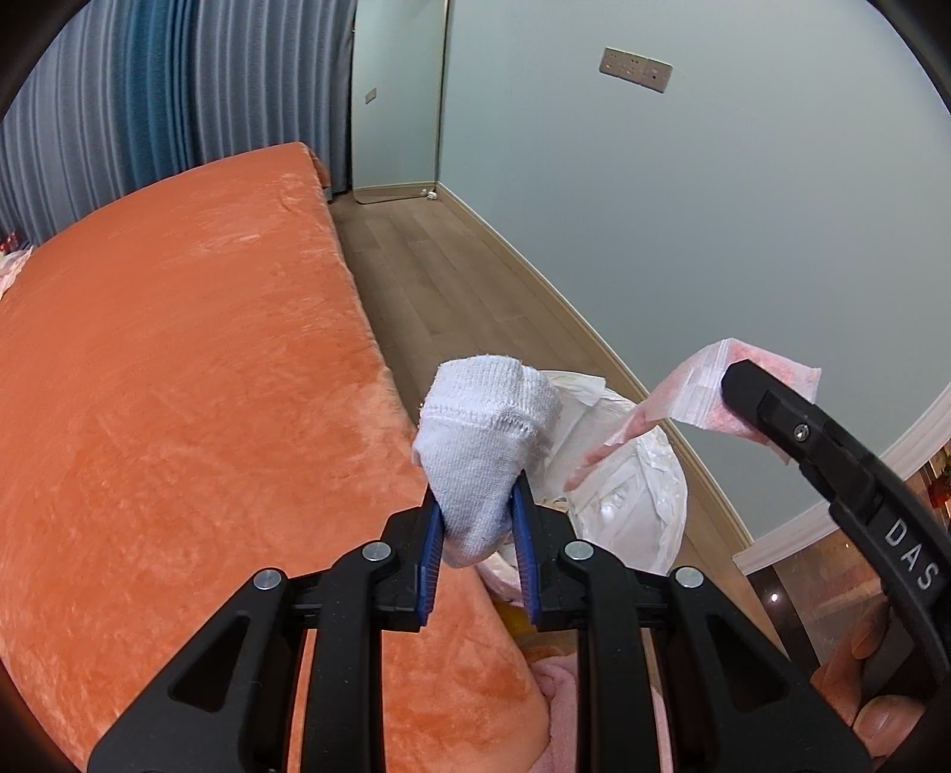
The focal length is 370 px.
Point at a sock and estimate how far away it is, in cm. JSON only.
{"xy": [485, 440], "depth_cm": 10.2}
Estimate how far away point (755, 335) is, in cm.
69.4
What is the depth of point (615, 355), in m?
1.155
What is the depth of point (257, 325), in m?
0.434
